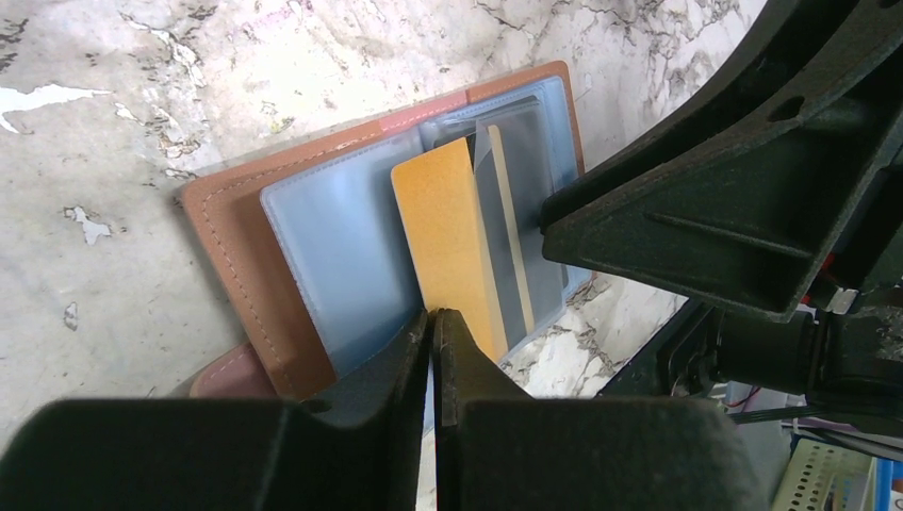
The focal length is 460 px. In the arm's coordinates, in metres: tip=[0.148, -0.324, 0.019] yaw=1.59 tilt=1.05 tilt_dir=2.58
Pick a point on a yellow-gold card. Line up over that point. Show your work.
Yellow-gold card: at (447, 241)
Spot straight below the gripper: (410, 313)
Error right in the image ≈ 0.005 m
Error up in the image ≈ 0.025 m
Image right, in the arm's axes = (cos(yaw), sin(yaw)) = (cos(1.59), sin(1.59)) = (-0.019, 1.000)
Image up, in the arm's axes = (-sin(yaw), cos(yaw)) = (-1.000, -0.019)
Move = error right × image right + error up × image up = 0.005 × (-0.019, 1.000) + 0.025 × (-1.000, -0.019) = (-0.025, 0.005) m
Goal = tip + move = (0.148, -0.324) + (-0.025, 0.005) = (0.123, -0.319) m
Distance to move = √((-0.025)² + 0.005²) = 0.025 m
Lined up already (within 0.02 m)? 0.025 ≥ 0.02, so no
